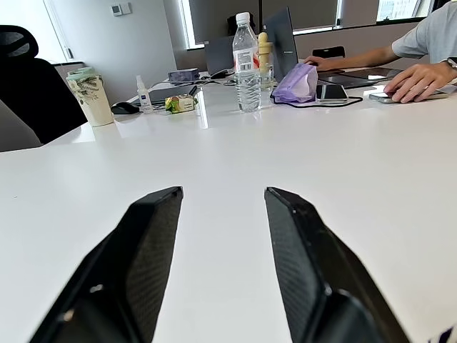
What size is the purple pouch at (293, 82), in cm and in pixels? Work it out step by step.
Physical span ≈ 10.9 cm
Edges: (280, 82), (316, 82)
Span in pixels = 316 - 280 = 36 px
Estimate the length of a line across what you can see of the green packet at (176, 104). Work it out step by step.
Physical span ≈ 10.7 cm
Edges: (165, 106), (197, 101)
Span in pixels = √((197 - 165)² + (106 - 101)²) = 32 px
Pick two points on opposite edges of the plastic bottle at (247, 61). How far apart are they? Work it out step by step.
Physical span ≈ 6.1 cm
Edges: (235, 63), (258, 61)
Span in pixels = √((258 - 235)² + (63 - 61)²) = 23 px
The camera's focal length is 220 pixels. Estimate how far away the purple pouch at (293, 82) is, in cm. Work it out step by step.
Depth = focal length · physical span / span in pixels = 220 · 10.9 / 36 = 66.6 cm
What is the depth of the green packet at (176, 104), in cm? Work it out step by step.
Depth = focal length · physical span / span in pixels = 220 · 10.7 / 32 = 73.6 cm
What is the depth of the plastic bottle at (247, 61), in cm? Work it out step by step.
Depth = focal length · physical span / span in pixels = 220 · 6.1 / 23 = 58.3 cm
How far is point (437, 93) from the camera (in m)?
0.542
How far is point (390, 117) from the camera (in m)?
0.463
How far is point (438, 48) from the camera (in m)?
0.776
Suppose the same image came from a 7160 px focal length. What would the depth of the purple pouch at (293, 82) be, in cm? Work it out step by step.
Depth = focal length · physical span / span in pixels = 7160 · 10.9 / 36 = 2167.9 cm
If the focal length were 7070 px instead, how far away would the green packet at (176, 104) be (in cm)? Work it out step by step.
Depth = focal length · physical span / span in pixels = 7070 · 10.7 / 32 = 2364.0 cm
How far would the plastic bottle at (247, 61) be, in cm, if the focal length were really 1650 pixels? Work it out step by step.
Depth = focal length · physical span / span in pixels = 1650 · 6.1 / 23 = 437.6 cm
